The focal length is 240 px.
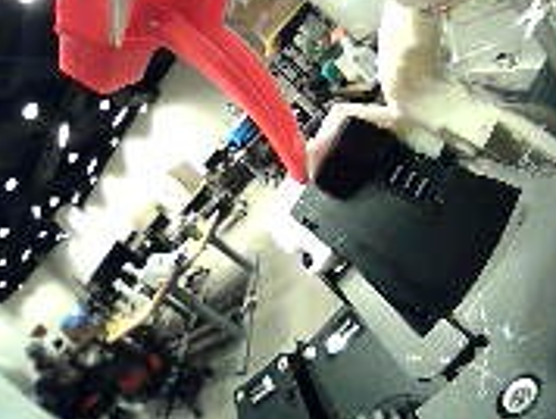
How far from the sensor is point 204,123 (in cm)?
497.3

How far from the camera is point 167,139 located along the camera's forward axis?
5036 millimetres

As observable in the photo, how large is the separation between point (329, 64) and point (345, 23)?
0.471 meters

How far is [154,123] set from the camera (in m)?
4.989

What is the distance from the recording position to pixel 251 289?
224.2 centimetres

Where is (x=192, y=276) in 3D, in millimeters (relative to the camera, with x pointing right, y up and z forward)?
(-1353, -1143, 3746)

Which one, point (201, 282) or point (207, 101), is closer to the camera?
point (201, 282)

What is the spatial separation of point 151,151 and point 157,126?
0.639m

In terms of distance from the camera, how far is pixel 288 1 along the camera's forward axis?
4.703 feet

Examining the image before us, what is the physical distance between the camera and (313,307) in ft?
5.249

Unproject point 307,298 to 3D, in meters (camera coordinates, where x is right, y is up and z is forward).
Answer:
(0.217, -0.641, 1.708)

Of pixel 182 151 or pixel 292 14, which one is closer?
pixel 292 14

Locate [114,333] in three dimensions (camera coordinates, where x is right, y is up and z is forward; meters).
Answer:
(-1.202, -1.045, 1.522)

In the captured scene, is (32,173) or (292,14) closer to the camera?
(292,14)

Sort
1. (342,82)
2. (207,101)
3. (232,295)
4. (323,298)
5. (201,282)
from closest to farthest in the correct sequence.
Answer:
(342,82) → (323,298) → (232,295) → (201,282) → (207,101)

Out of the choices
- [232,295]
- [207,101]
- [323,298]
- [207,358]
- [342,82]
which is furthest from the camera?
[207,101]

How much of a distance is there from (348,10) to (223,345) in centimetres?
277.5

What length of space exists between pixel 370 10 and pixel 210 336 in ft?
9.686

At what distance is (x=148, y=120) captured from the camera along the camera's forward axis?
4978 mm

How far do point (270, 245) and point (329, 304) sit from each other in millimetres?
1273

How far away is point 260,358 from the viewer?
160.3 centimetres

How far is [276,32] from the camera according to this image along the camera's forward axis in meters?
1.532

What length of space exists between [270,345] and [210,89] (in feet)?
17.017
